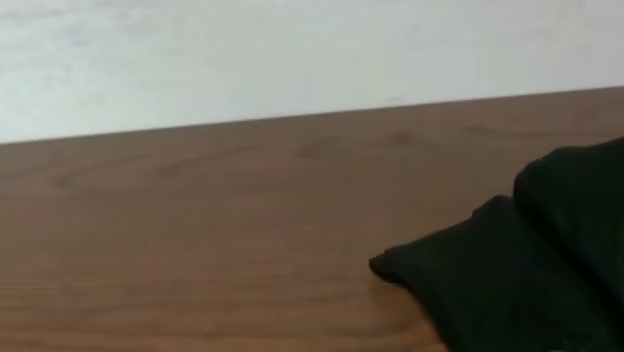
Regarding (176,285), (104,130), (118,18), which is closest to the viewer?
(176,285)

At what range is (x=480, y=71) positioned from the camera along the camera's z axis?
0.593 meters

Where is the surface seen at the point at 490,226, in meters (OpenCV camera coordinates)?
(0.118, 0.034, 0.385)

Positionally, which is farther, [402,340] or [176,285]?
[176,285]

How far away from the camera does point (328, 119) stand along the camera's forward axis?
1.967 ft

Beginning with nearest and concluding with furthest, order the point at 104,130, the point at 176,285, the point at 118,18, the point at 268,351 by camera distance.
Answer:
the point at 268,351
the point at 176,285
the point at 118,18
the point at 104,130

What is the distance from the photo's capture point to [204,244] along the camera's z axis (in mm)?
421

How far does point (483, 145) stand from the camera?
529 millimetres

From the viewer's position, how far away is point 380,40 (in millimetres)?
565

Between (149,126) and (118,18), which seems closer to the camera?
(118,18)

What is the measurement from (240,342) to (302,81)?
320 millimetres

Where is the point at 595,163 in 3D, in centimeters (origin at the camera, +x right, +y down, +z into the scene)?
(19.1, -0.8, 40.0)

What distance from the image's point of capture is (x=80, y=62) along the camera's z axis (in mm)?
562

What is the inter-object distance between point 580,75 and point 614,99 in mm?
41

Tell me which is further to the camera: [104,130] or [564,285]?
[104,130]

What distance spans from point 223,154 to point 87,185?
0.134 metres

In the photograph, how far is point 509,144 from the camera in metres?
0.529

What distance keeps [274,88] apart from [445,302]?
0.321m

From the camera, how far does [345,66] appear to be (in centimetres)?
57.5

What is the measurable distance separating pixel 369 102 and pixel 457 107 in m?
0.093

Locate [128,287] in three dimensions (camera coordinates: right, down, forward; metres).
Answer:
(-0.129, 0.078, 0.379)

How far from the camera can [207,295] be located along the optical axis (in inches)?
14.50

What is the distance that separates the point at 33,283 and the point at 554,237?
1.169 feet
